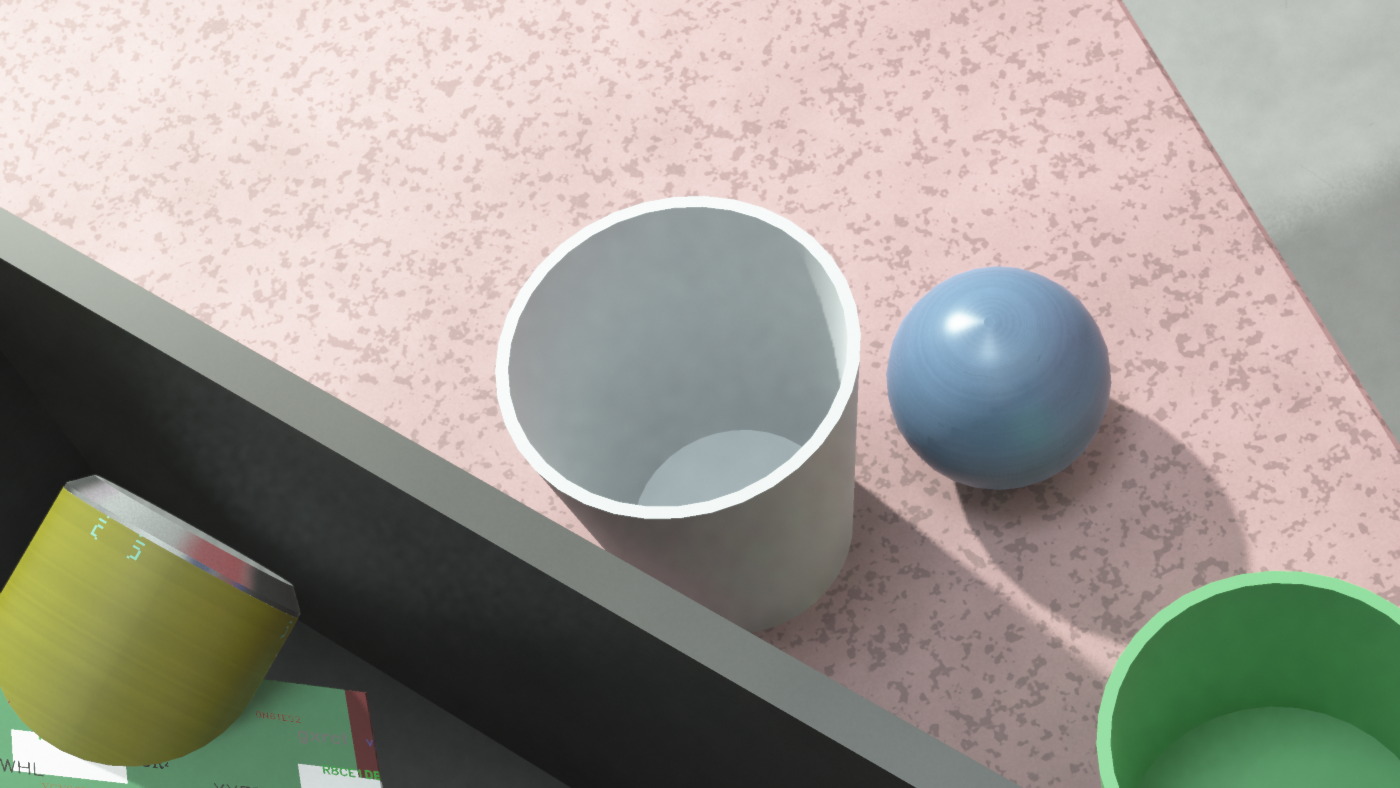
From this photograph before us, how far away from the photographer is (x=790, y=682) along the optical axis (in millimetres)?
524

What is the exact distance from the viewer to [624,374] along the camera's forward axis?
0.711 m

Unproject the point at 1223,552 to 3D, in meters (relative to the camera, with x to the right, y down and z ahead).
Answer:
(0.133, 0.040, 0.707)

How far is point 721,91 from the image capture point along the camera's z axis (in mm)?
802

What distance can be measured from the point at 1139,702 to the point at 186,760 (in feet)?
0.733

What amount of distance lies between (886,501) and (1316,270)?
821mm

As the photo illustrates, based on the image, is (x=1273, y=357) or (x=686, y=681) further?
(x=1273, y=357)

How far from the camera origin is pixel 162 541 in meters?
0.531

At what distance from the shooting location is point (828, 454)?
645 millimetres

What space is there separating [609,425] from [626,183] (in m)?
0.103

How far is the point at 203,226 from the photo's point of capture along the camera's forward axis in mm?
810

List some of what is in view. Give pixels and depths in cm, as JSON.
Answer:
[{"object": "ball", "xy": [998, 378], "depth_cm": 68.1}]

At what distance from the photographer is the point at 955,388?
68.5cm

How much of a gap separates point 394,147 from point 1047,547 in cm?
23.1

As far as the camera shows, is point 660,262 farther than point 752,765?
Yes

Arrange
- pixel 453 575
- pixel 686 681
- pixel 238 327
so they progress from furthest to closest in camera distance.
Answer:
pixel 238 327 > pixel 453 575 > pixel 686 681

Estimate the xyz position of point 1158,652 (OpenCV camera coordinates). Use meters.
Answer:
(0.103, 0.058, 0.629)

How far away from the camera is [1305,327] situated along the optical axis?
0.734 meters
